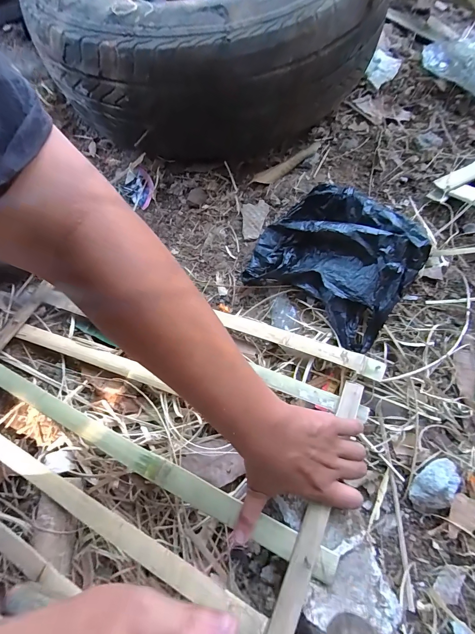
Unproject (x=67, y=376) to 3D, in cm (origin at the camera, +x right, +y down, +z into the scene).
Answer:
(-24.0, 8.4, 44.9)

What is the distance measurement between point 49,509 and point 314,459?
30.1cm

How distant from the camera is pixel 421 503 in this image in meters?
0.362

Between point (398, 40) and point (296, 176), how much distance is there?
425 mm

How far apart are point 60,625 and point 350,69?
2.265 feet

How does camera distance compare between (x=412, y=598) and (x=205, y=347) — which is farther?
(x=412, y=598)

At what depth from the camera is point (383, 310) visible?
410mm

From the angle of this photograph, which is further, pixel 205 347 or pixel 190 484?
pixel 190 484

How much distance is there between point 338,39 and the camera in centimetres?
43.5

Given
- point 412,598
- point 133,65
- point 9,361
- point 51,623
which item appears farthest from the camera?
point 9,361

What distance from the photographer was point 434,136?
0.562 m

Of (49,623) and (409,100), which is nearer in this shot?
(49,623)

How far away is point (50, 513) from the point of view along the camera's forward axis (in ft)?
1.165

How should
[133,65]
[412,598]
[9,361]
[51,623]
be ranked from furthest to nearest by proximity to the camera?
[9,361]
[133,65]
[412,598]
[51,623]

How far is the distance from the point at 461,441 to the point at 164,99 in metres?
0.583

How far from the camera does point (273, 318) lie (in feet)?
1.512

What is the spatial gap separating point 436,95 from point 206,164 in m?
0.467

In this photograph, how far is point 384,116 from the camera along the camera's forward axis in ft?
1.955

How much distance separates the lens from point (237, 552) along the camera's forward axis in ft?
1.153

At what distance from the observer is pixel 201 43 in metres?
0.387

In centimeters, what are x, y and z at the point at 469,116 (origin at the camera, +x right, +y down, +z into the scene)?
(43.3, -37.4, 59.1)

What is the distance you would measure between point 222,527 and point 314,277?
1.096 ft

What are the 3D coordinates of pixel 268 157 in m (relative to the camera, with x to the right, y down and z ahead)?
(0.056, -0.285, 0.566)
